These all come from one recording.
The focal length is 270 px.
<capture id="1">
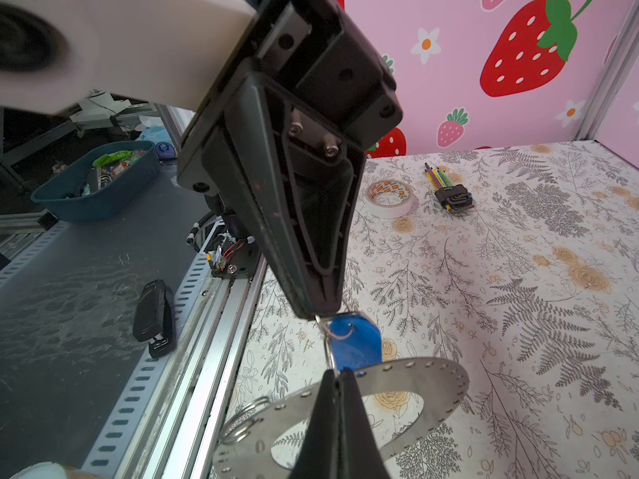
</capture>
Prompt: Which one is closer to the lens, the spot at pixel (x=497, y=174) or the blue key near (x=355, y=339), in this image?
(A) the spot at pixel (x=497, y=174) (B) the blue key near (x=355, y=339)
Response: B

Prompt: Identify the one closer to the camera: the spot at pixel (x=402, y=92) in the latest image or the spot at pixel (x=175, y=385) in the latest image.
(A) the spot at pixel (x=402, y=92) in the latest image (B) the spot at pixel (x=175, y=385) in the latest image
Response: B

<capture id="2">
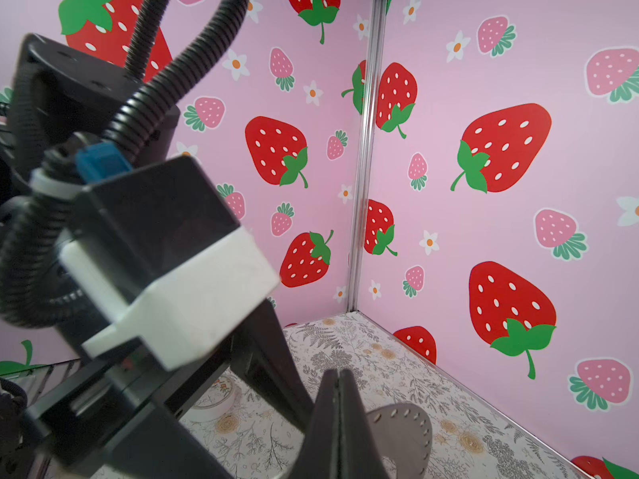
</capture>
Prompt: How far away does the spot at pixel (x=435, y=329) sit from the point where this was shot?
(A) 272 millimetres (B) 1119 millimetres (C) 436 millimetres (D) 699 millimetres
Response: D

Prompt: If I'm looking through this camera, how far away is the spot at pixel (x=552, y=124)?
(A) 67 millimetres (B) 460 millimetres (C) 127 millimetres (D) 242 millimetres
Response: B

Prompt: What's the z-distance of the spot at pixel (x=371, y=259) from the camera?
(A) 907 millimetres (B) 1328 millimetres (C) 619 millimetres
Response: A

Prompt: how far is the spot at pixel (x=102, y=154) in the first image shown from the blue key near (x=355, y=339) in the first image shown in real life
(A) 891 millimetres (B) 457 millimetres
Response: A

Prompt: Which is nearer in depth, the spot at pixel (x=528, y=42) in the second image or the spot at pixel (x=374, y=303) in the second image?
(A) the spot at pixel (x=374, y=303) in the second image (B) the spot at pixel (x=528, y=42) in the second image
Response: B

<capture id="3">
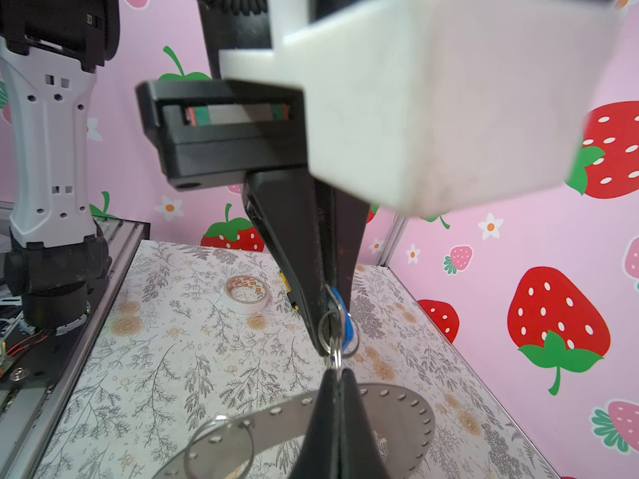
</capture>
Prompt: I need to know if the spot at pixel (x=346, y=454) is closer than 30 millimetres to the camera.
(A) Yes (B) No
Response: B

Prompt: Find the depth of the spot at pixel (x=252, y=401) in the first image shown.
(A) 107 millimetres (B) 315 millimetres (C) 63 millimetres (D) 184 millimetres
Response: B

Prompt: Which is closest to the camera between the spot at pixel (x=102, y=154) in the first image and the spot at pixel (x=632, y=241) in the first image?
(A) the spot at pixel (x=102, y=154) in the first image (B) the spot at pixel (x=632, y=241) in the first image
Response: B

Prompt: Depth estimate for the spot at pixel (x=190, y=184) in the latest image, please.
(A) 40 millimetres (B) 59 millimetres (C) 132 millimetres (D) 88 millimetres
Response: D

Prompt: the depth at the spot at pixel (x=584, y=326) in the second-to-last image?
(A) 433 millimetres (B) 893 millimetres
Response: A

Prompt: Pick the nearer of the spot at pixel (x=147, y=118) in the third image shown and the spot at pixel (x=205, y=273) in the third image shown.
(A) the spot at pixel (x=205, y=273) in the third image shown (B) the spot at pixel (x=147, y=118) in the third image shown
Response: B

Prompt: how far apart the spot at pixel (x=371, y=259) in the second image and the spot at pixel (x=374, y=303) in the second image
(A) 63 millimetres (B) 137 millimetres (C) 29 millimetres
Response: B

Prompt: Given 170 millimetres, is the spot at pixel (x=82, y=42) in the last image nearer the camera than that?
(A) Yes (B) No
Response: B

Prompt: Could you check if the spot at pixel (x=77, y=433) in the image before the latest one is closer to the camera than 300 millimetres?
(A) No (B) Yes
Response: B

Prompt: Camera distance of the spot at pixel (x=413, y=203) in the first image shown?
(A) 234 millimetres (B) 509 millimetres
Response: B

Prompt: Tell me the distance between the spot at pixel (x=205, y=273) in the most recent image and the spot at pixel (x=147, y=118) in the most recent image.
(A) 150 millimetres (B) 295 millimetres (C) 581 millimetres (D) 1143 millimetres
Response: C

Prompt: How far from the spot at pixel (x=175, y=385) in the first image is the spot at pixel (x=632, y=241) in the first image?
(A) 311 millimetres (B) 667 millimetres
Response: B

